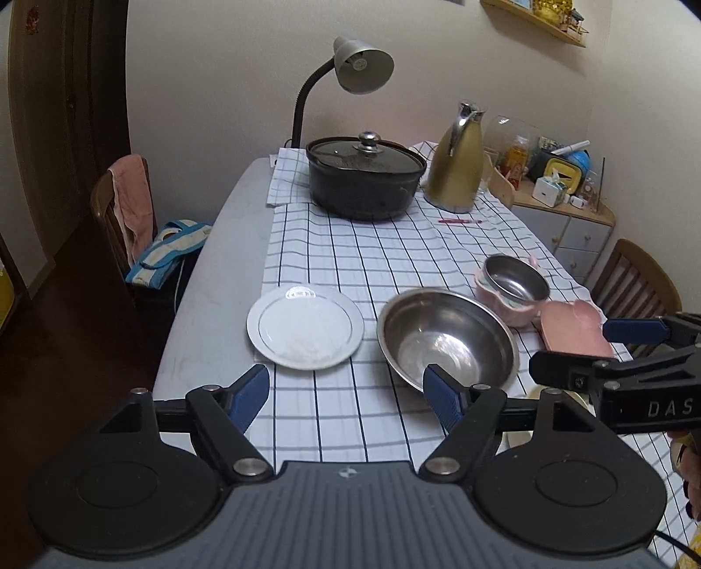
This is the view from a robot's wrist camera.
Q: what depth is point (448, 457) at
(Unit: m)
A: 0.062 meters
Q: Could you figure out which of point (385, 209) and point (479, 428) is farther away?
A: Point (385, 209)
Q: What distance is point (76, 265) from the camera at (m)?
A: 1.539 meters
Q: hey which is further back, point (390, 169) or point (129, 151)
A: Point (129, 151)
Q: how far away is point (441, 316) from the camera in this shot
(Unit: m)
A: 0.456 meters
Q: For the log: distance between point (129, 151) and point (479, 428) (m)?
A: 1.343 meters
